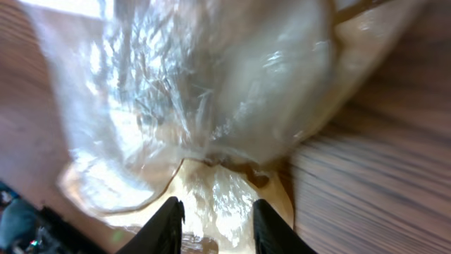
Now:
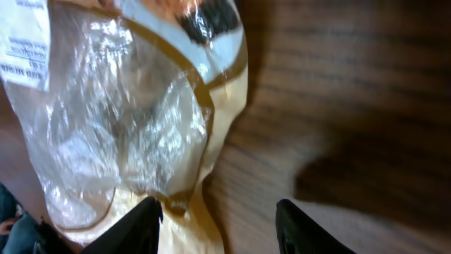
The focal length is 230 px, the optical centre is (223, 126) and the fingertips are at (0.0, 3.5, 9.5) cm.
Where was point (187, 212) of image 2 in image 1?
[270, 182]
